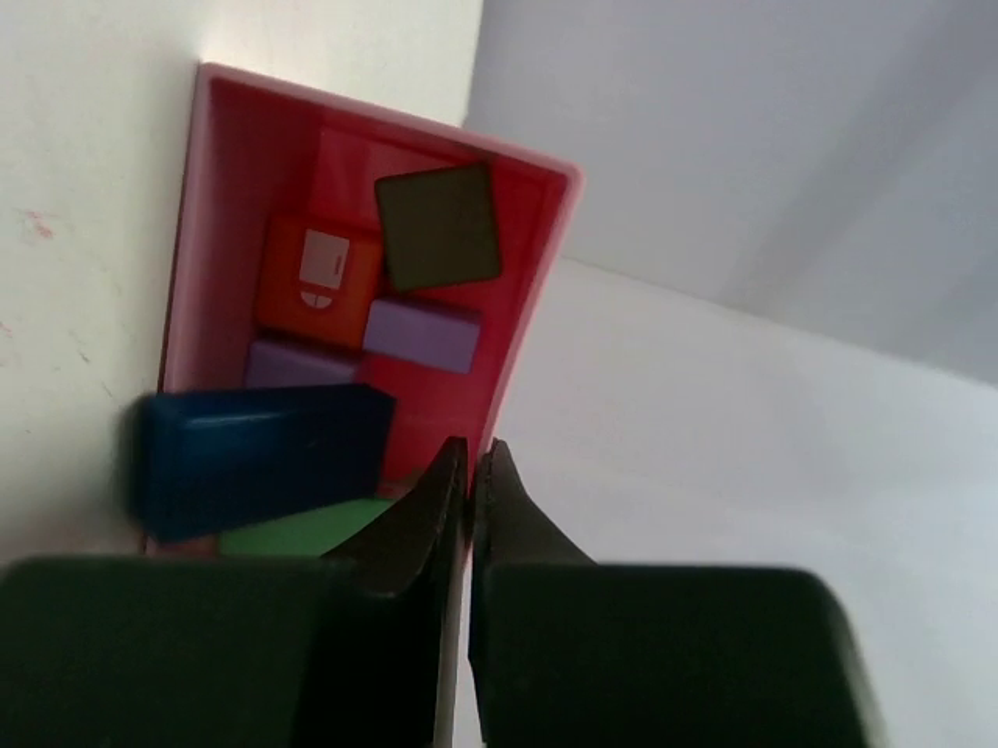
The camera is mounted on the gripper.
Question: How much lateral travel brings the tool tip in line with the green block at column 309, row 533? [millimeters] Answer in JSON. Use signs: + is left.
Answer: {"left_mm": 40}

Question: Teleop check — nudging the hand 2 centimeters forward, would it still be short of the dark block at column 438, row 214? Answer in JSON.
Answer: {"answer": true}

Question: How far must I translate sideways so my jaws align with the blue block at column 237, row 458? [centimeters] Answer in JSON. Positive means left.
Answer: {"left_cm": 5}

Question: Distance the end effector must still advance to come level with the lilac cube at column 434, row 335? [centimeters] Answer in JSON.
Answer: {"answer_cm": 2}

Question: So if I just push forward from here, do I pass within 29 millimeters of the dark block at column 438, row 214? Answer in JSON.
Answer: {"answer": false}

